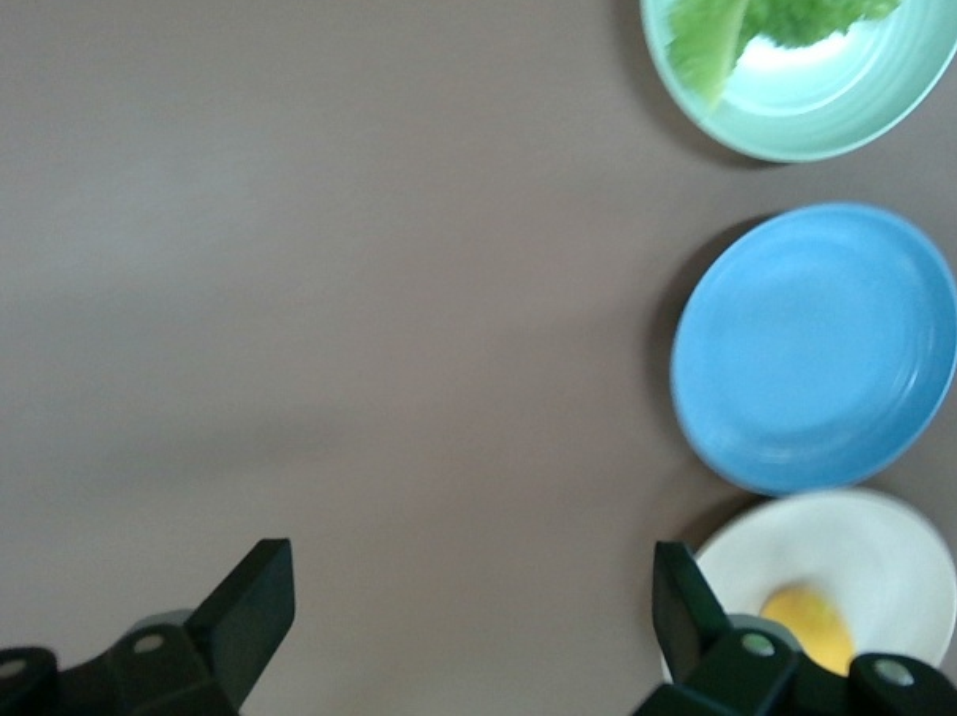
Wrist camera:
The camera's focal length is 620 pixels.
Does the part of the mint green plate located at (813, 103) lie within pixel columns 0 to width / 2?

No

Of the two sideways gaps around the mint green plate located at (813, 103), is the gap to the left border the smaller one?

No

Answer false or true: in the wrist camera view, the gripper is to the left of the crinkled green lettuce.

True

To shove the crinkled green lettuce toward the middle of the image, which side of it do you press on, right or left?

Right

